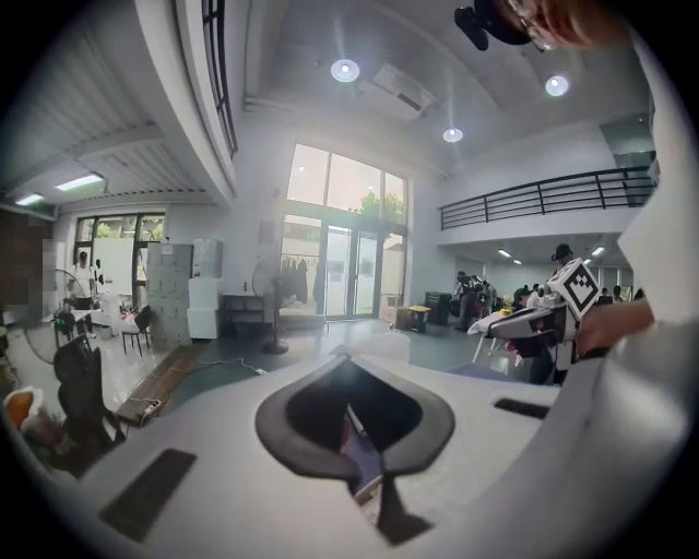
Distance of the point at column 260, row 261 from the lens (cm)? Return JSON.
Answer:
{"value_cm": 285.6}
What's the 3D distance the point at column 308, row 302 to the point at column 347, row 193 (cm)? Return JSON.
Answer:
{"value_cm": 291.2}
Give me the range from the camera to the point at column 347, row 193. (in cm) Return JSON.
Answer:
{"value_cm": 399.0}
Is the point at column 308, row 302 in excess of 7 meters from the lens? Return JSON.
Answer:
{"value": false}
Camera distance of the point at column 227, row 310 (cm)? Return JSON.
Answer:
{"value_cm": 255.5}
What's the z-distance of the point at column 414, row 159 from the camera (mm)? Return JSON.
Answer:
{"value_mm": 4278}
